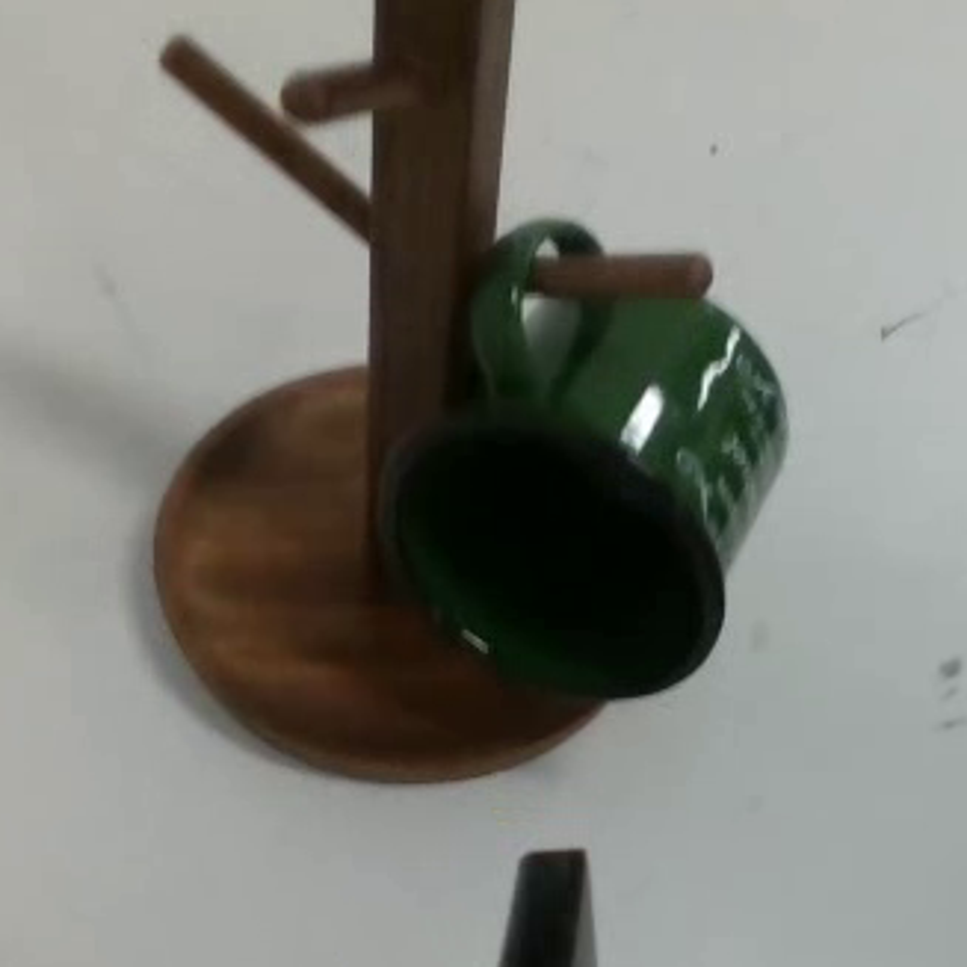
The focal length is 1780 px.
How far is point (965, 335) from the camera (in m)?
0.66
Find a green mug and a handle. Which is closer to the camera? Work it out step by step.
Green mug: pixel (572, 516), depth ≈ 49.2 cm
Handle: pixel (498, 309), depth ≈ 41.5 cm
Compare the depths: 41.5 < 49.2
Closer: handle
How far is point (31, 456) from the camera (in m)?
0.55
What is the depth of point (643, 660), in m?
0.46
